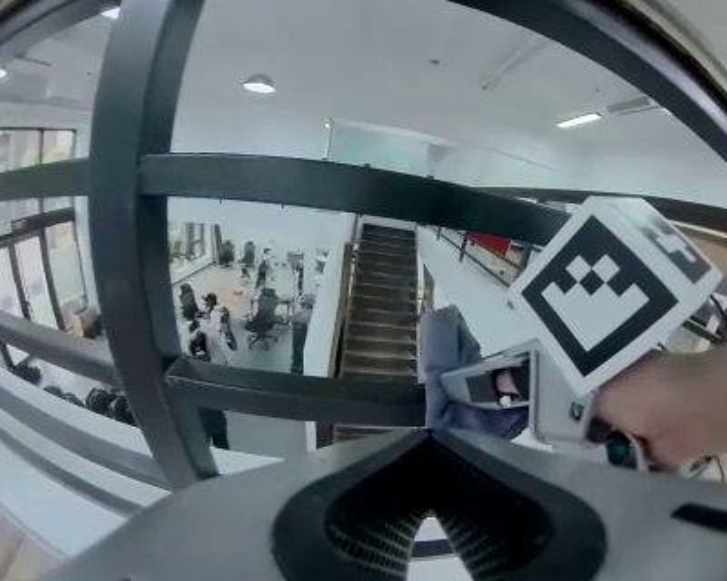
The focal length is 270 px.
Where along the depth axis is point (486,64), counting from the camera? Roughly is fine.
3.9 m.
depth from camera for point (388,269)
Roughly is fine.
5.4 m.
What's the 3D distance point (453,73) to point (486,64)? Roughly is fine.
0.9 m.
How far away from the viewer does point (215,216) sit? Roughly is fine.
6.3 m.
depth check: point (453,73) vs point (649,177), which is farther
Point (453,73).
How far away from the viewer does point (258,324) sit? Roughly is fine.
6.2 m.
Looking at this photo, what's the depth of point (378,236)? Roughly is fine.
5.9 m.
